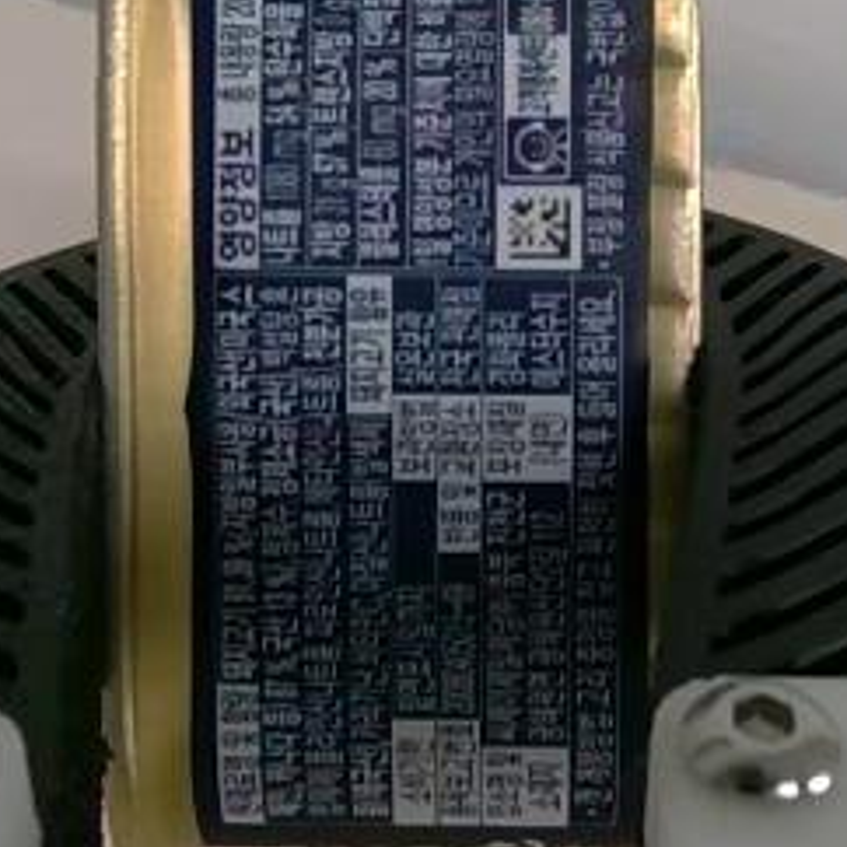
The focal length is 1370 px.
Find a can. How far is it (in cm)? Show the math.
Position in the image: (400, 68)
Edge pixels: (103, 348), (694, 348)
Apparent size = 694 − 103 = 591 px
Real size ≈ 4.5 cm
Distance = focal length × real size / apparent size = 1370 × 4.5 / 591 = 10.4 cm
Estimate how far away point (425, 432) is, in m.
0.104
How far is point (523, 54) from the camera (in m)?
0.104
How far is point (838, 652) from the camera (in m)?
0.080
